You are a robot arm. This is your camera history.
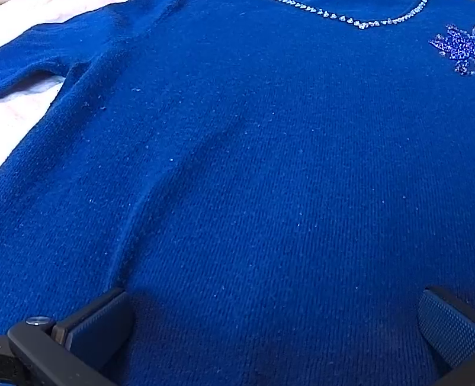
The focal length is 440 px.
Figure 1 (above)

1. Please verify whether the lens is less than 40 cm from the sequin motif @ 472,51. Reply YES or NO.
YES
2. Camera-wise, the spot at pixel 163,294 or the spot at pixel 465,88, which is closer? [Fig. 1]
the spot at pixel 163,294
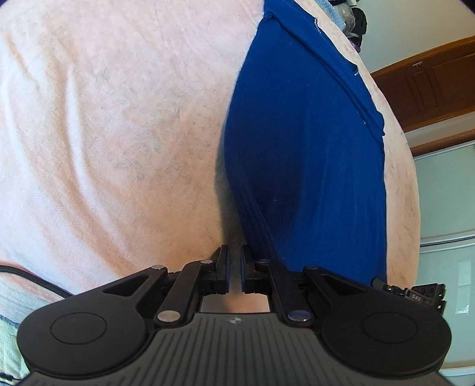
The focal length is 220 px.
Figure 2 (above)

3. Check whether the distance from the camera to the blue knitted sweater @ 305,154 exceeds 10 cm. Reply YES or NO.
YES
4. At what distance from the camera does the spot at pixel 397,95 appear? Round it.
about 187 cm
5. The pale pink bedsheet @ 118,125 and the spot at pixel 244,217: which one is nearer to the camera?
the pale pink bedsheet @ 118,125
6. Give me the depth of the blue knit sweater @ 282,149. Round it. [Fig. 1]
about 20 cm
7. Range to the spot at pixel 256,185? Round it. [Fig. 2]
about 18 cm
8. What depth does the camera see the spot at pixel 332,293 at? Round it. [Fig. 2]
about 7 cm
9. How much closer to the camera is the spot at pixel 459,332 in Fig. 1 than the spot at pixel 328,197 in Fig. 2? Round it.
15 cm
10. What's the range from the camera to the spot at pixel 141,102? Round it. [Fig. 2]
about 14 cm
